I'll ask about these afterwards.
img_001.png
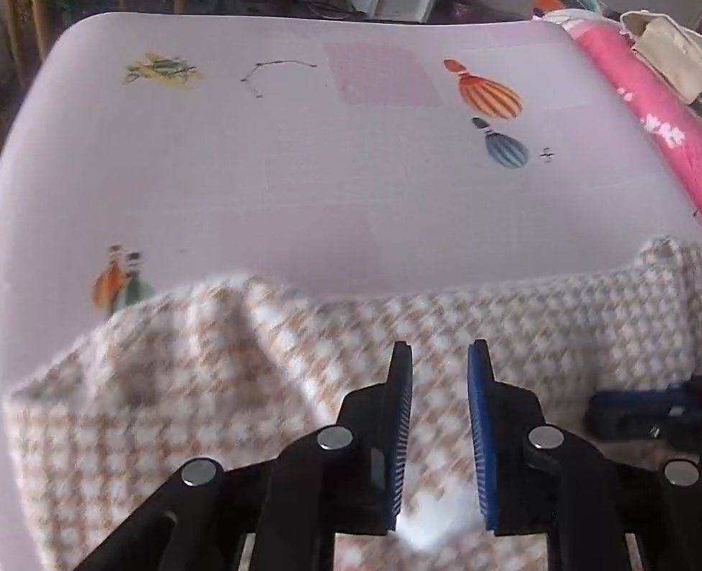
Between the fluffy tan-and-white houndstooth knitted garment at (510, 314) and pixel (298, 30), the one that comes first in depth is the fluffy tan-and-white houndstooth knitted garment at (510, 314).
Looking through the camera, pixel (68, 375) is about 167 mm away.
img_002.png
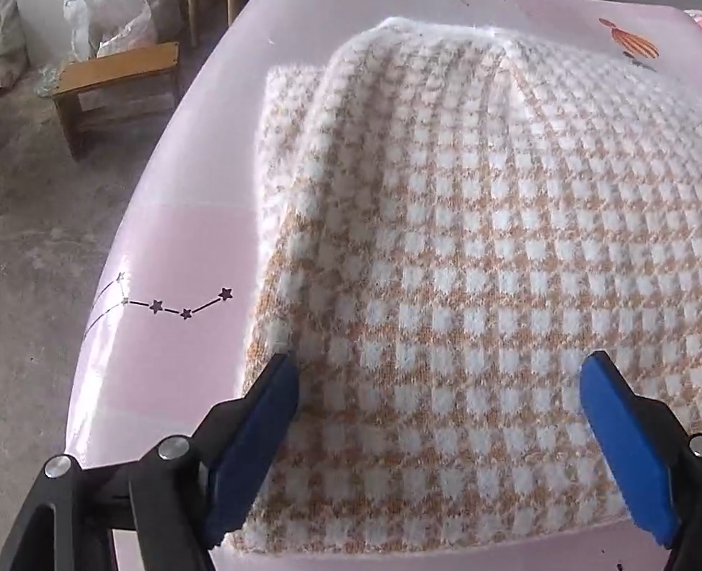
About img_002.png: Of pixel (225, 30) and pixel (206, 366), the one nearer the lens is pixel (206, 366).
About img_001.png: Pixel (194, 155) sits 276 mm from the camera.
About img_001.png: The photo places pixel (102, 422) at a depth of 154 mm.
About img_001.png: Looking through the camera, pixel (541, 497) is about 67 mm away.
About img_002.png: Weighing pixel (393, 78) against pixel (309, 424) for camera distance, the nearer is pixel (309, 424).
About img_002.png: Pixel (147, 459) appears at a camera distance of 76 mm.
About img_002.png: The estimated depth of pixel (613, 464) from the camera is 81 mm.
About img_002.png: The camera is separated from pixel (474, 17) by 360 mm.
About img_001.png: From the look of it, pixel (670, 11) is 1730 mm from the camera.
